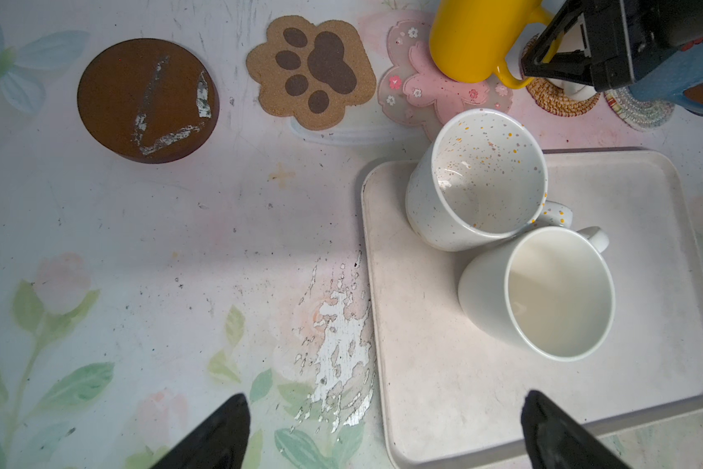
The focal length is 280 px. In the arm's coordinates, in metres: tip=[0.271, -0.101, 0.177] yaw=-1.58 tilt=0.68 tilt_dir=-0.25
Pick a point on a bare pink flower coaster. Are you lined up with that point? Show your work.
Bare pink flower coaster: at (421, 98)
Where the gripper would land if it went straight down: (353, 328)
Gap right in the picture ≈ 0.069 m
Gap up in the picture ≈ 0.223 m
Picture right, in the arm's axes = (cos(yaw), sin(yaw)) = (cos(-1.58), sin(-1.58)) = (-0.009, -1.000)
Picture up, in the arm's axes = (-sin(yaw), cos(yaw)) = (1.000, -0.009)
Move = gap right × picture right + gap up × picture up = 0.069 × (-0.009, -1.000) + 0.223 × (1.000, -0.009) = (0.222, -0.071) m
Target = tip + move = (0.271, -0.101) + (0.222, -0.071) = (0.493, -0.172) m
Length of the move = √(0.222² + (-0.071)²) = 0.233 m
Lined up (within 0.02 m)? 0.233 ≥ 0.02, so no
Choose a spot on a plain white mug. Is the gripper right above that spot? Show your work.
Plain white mug: at (507, 301)
Where the gripper would land if it went straight down: (353, 328)
Gap right in the picture ≈ 0.088 m
Gap up in the picture ≈ 0.025 m
Picture right, in the arm's axes = (cos(yaw), sin(yaw)) = (cos(-1.58), sin(-1.58)) = (-0.009, -1.000)
Picture up, in the arm's axes = (-sin(yaw), cos(yaw)) = (1.000, -0.009)
Move = gap right × picture right + gap up × picture up = 0.088 × (-0.009, -1.000) + 0.025 × (1.000, -0.009) = (0.024, -0.088) m
Target = tip + move = (0.271, -0.101) + (0.024, -0.088) = (0.295, -0.189) m
Length of the move = √(0.024² + (-0.088)²) = 0.091 m
Lined up (within 0.02 m)? 0.091 ≥ 0.02, so no
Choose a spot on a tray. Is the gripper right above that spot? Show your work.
Tray: at (457, 381)
Where the gripper would land if it went straight down: (353, 328)
Gap right in the picture ≈ 0.097 m
Gap up in the picture ≈ -0.047 m
Picture right, in the arm's axes = (cos(yaw), sin(yaw)) = (cos(-1.58), sin(-1.58)) = (-0.009, -1.000)
Picture up, in the arm's axes = (-sin(yaw), cos(yaw)) = (1.000, -0.009)
Move = gap right × picture right + gap up × picture up = 0.097 × (-0.009, -1.000) + (-0.047) × (1.000, -0.009) = (-0.048, -0.097) m
Target = tip + move = (0.271, -0.101) + (-0.048, -0.097) = (0.223, -0.198) m
Length of the move = √((-0.048)² + (-0.097)²) = 0.108 m
Lined up (within 0.02 m)? 0.108 ≥ 0.02, so no
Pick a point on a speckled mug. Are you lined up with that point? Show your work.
Speckled mug: at (476, 193)
Where the gripper would land if it went straight down: (353, 328)
Gap right in the picture ≈ 0.123 m
Gap up in the picture ≈ 0.123 m
Picture right, in the arm's axes = (cos(yaw), sin(yaw)) = (cos(-1.58), sin(-1.58)) = (-0.009, -1.000)
Picture up, in the arm's axes = (-sin(yaw), cos(yaw)) = (1.000, -0.009)
Move = gap right × picture right + gap up × picture up = 0.123 × (-0.009, -1.000) + 0.123 × (1.000, -0.009) = (0.122, -0.124) m
Target = tip + move = (0.271, -0.101) + (0.122, -0.124) = (0.393, -0.225) m
Length of the move = √(0.122² + (-0.124)²) = 0.174 m
Lined up (within 0.02 m)? 0.174 ≥ 0.02, so no
